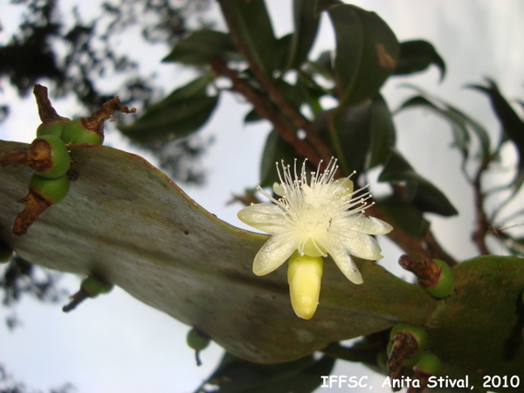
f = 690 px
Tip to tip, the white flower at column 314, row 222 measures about 2.1 centimeters.
